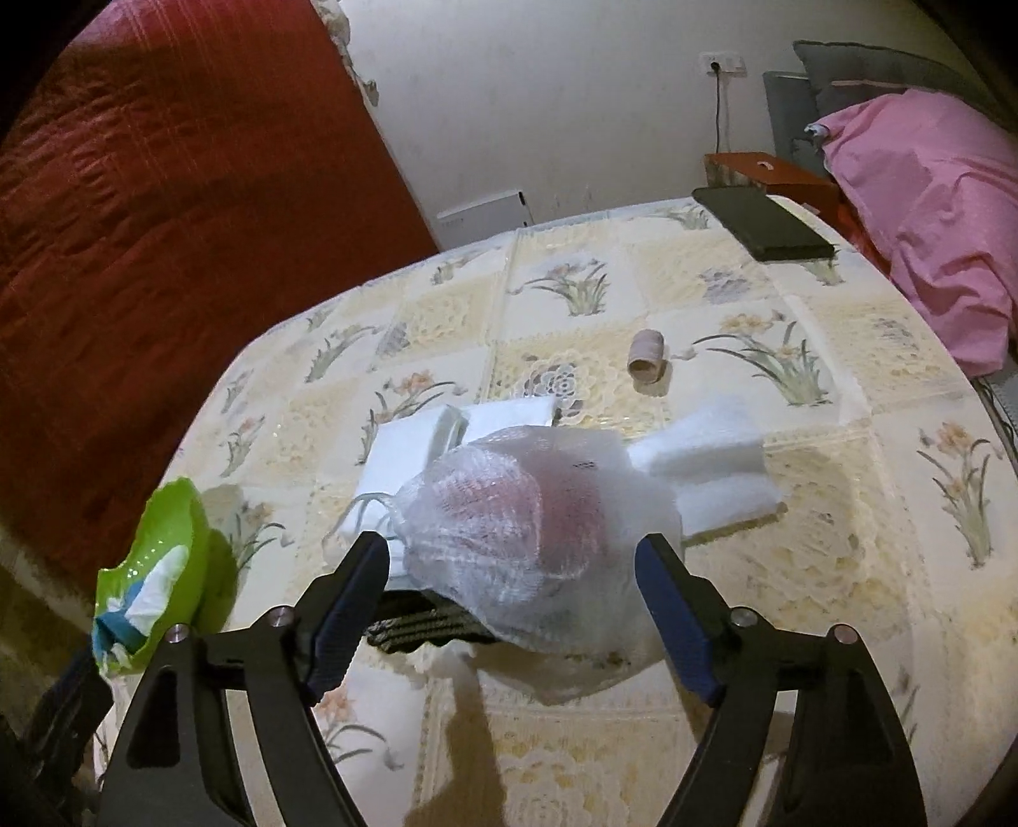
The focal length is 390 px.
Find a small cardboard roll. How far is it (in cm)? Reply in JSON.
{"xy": [644, 366], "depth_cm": 18.5}
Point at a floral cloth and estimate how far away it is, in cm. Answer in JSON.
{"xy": [468, 326], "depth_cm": 28.1}
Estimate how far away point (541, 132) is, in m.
1.197
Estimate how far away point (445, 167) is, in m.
1.371
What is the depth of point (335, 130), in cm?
96.8
